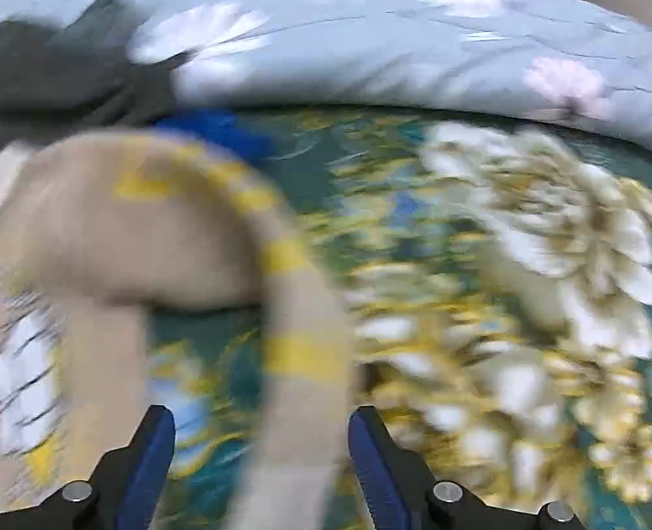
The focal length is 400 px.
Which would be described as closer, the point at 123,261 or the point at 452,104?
the point at 123,261

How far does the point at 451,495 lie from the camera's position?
0.242 ft

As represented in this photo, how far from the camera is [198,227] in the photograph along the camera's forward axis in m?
0.259

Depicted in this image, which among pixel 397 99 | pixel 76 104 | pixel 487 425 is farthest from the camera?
pixel 397 99

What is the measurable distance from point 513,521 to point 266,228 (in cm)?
18.4

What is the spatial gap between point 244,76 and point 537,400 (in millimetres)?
388

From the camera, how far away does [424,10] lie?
0.463 meters

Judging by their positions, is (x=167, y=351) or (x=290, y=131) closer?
(x=167, y=351)

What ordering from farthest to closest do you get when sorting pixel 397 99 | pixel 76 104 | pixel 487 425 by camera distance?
1. pixel 397 99
2. pixel 76 104
3. pixel 487 425

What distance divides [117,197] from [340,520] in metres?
0.264

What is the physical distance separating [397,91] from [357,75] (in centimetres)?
4.4

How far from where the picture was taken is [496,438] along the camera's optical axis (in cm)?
23.5

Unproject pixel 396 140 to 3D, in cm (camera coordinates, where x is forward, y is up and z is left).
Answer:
(38.0, 12.2, -7.2)

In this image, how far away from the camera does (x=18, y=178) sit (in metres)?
0.255

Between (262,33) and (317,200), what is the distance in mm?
254

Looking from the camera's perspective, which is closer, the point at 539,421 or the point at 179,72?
the point at 539,421

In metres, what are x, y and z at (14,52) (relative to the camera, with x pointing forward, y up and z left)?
(0.276, 0.233, 0.303)

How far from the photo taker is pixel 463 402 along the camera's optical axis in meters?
0.247

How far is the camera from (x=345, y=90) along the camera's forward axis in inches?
15.16

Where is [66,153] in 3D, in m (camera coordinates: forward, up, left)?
(0.251, 0.090, 0.191)

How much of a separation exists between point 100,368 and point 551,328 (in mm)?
343

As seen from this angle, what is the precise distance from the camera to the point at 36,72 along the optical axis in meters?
0.282

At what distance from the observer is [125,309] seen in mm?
272
